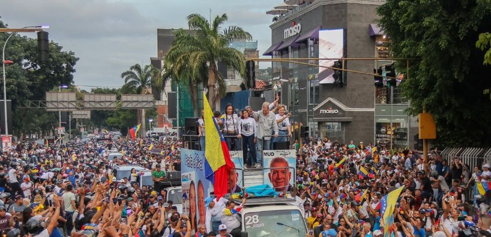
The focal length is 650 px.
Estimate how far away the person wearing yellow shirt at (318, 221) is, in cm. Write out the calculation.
Opposite edges: (321, 213), (313, 228)
Physical span ≈ 39.2 cm
Apparent span = √((321 - 313)² + (228 - 213)²) = 17 px
Distance = focal length × physical span / apparent span = 650 × 39.2 / 17 = 1498.8 cm
